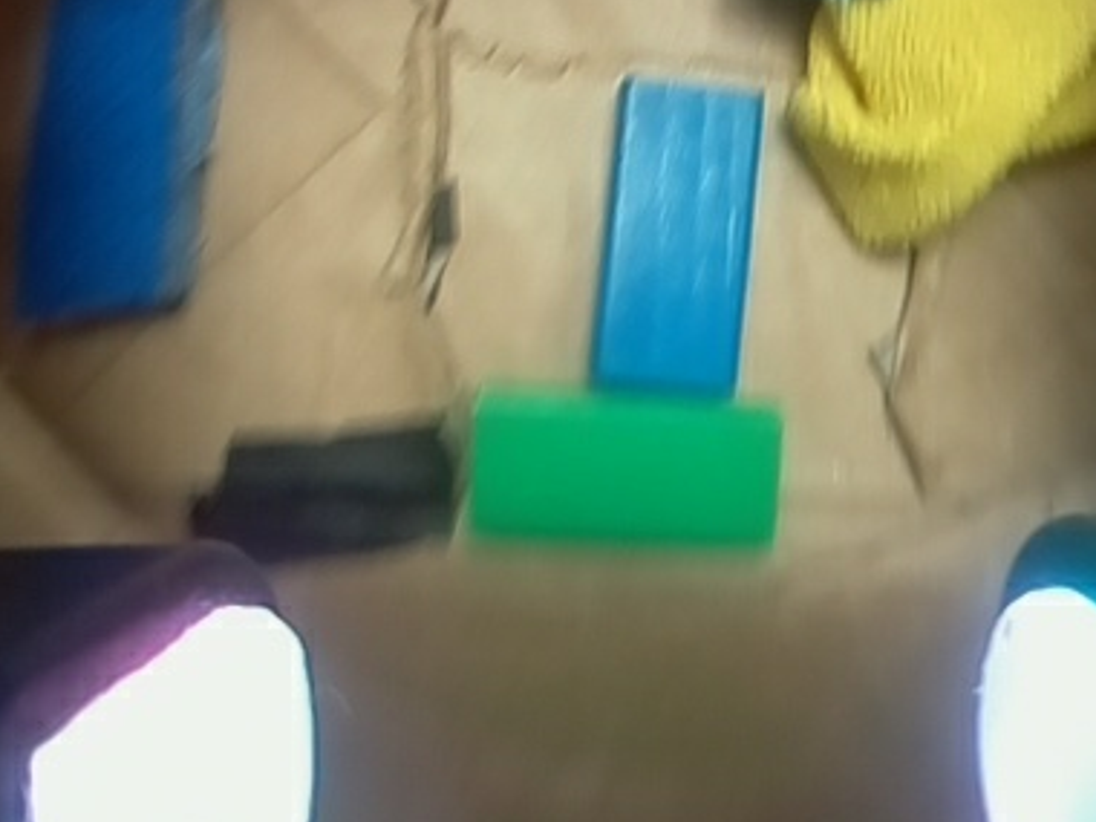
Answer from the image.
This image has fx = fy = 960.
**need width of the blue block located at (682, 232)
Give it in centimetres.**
Roughly 2.9 cm.

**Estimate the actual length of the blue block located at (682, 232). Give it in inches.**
Roughly 2.5 in.

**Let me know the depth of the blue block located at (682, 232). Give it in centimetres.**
Roughly 18.9 cm.

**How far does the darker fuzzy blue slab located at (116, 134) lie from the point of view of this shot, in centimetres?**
Roughly 18.0 cm.

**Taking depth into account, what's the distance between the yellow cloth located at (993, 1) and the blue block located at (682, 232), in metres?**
Roughly 0.071 m.

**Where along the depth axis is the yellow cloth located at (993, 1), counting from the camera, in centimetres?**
Roughly 16.9 cm.

